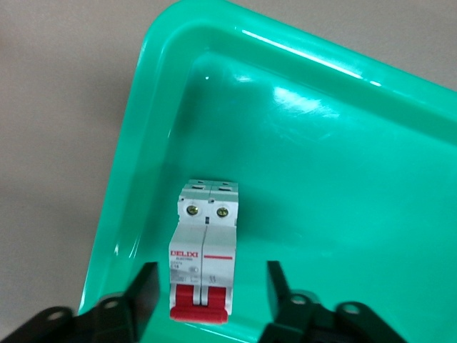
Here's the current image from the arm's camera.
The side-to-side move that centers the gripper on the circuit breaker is 0.2 cm to the left.
